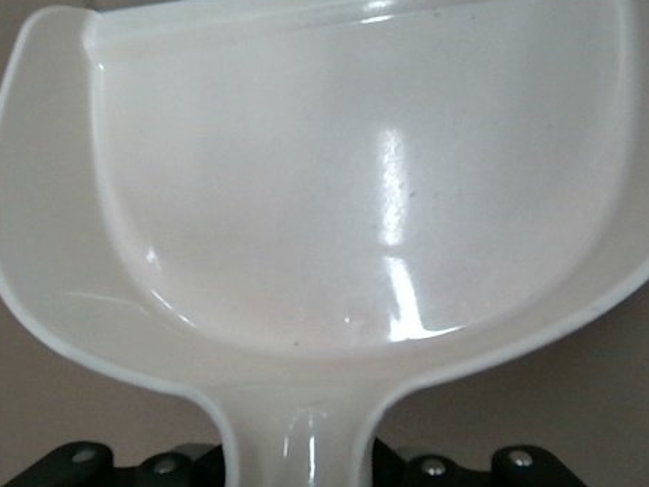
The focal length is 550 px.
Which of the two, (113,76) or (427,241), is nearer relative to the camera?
(427,241)

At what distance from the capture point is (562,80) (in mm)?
171

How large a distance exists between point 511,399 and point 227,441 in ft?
0.46

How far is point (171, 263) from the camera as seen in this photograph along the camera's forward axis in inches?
7.53

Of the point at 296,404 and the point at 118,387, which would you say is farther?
the point at 118,387

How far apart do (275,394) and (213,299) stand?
0.06 meters

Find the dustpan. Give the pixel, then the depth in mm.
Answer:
[370, 175], 181 mm

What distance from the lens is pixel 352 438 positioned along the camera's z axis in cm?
11.6

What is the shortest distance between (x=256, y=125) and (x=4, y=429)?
0.19 m

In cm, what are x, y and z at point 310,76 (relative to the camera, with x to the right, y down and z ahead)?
(-0.5, -5.8, 18.9)

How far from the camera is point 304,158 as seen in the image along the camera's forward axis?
18.6 centimetres

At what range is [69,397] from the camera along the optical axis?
24.8cm

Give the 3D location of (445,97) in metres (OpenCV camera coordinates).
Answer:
(0.040, -0.048, 0.179)

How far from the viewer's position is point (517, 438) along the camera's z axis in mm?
217

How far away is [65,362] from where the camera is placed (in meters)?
0.25

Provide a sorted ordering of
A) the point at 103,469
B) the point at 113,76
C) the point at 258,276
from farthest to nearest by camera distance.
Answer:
the point at 113,76, the point at 258,276, the point at 103,469

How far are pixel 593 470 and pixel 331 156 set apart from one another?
0.16 meters

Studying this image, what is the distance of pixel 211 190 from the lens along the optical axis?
193 millimetres
